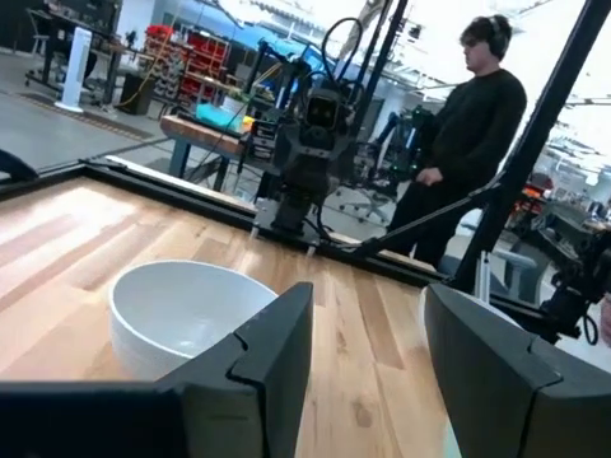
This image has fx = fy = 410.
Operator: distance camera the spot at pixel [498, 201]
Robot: 74.1 centimetres
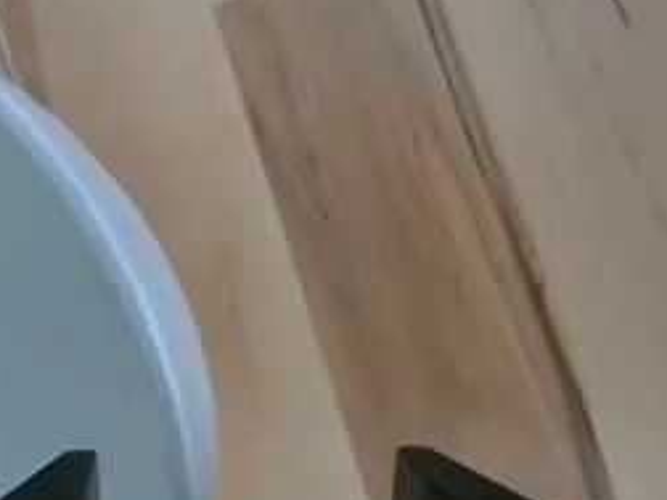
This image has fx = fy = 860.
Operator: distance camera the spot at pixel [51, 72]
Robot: 17.8 centimetres
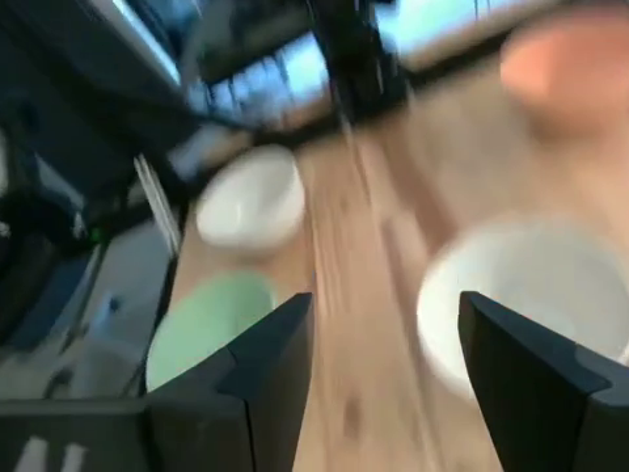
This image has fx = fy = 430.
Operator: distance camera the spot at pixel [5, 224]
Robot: 73.4 centimetres
